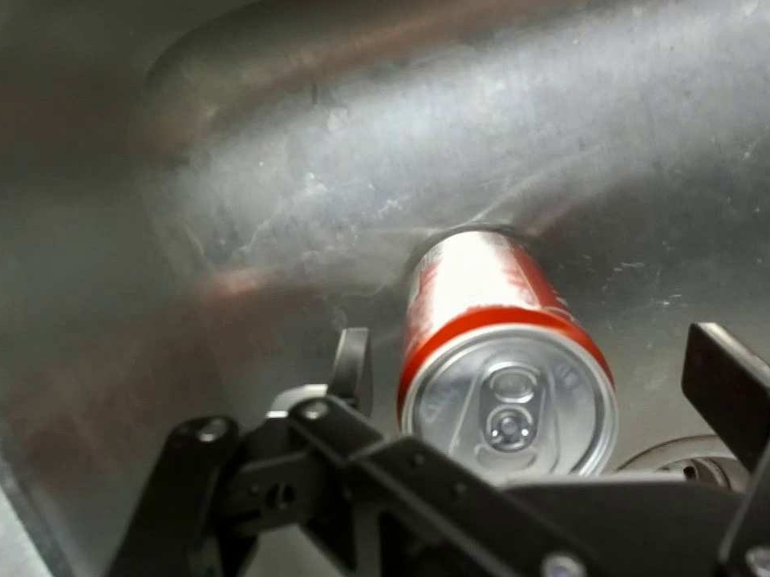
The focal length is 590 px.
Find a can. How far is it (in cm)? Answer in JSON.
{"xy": [506, 395], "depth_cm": 14.8}
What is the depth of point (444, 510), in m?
0.083
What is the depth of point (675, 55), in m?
0.221
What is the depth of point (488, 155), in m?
0.233
